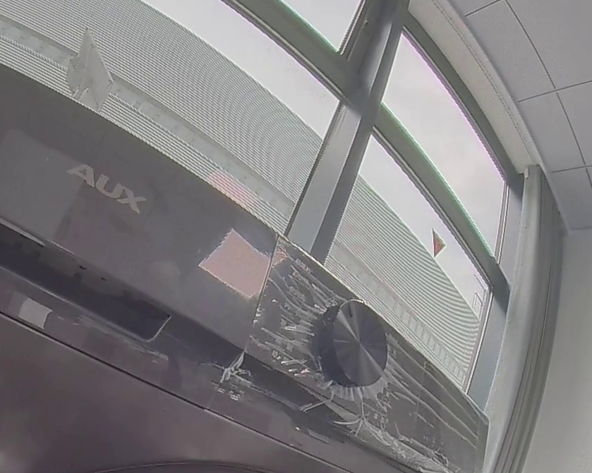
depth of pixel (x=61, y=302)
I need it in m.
0.15 meters.
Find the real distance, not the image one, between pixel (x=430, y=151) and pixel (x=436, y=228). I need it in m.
0.37 meters.
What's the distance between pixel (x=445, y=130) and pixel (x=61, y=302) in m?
2.10 meters.
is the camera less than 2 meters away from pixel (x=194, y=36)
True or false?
True.
